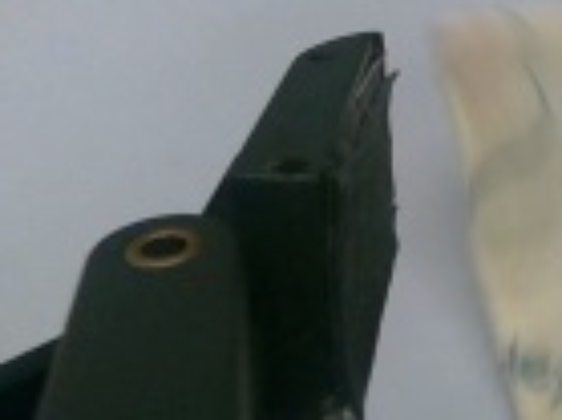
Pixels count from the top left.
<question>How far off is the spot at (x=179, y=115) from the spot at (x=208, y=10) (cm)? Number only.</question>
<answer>3.8</answer>
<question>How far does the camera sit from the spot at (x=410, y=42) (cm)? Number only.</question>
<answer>25.5</answer>
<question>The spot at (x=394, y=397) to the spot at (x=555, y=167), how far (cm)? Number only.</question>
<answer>7.4</answer>
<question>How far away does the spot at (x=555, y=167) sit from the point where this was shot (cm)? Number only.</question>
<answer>22.8</answer>
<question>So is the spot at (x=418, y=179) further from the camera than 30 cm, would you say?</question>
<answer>No</answer>
